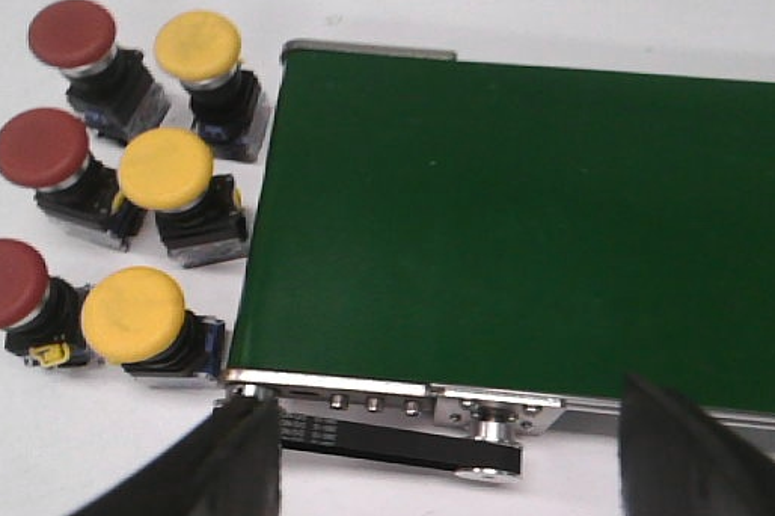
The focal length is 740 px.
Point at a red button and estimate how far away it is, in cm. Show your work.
Position in the image: (5, 272)
Edge pixels: (6, 239), (6, 326)
Size in pixels = 326 - 239 = 87 px
Real size ≈ 3.5 cm
Depth = focal length * real size / size in pixels = 740 * 3.5 / 87 = 29.8 cm
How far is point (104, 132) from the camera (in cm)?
37.8
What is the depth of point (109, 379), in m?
0.35
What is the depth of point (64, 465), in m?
0.33
